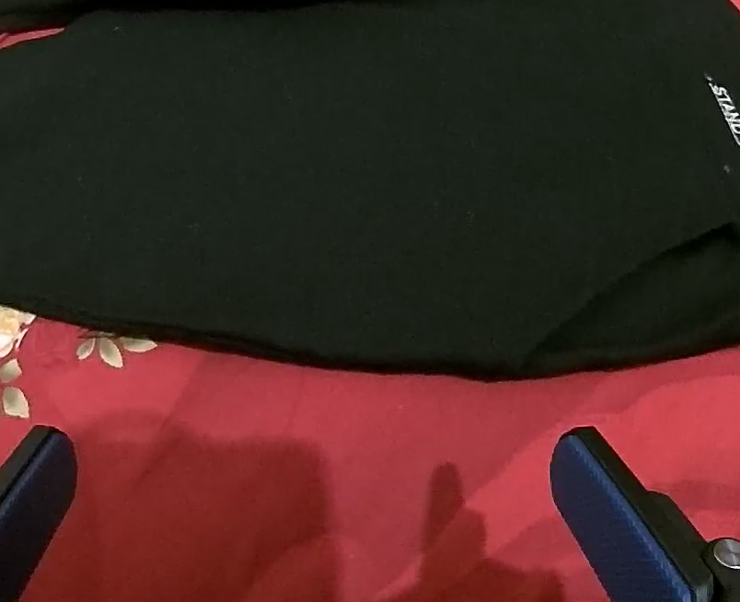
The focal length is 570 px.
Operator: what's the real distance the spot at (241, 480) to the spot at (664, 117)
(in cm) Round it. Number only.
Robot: 21
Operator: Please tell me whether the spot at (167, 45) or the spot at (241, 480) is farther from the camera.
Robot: spot at (167, 45)
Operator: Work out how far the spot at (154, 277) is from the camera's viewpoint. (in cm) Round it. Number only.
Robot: 20
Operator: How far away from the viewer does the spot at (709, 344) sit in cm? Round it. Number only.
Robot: 17
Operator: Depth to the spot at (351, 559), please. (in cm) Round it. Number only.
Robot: 15
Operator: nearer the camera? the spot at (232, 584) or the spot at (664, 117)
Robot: spot at (232, 584)
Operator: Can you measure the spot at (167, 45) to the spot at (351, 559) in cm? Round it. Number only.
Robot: 25
